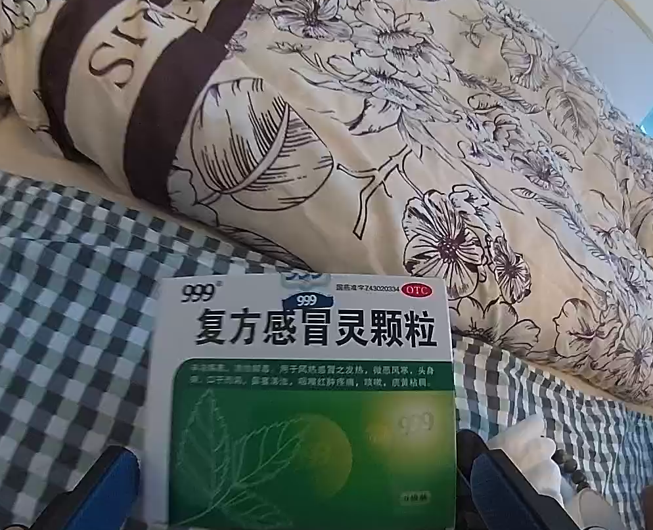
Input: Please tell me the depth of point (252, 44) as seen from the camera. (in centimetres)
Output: 34.3cm, roughly.
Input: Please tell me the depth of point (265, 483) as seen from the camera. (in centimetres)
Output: Roughly 9.5cm from the viewpoint.
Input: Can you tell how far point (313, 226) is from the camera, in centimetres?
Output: Maybe 23.9cm.
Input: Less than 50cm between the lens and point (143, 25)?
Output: Yes
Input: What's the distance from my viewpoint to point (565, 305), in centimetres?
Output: Maybe 29.1cm.
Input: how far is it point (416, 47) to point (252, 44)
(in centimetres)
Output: approx 20.4cm
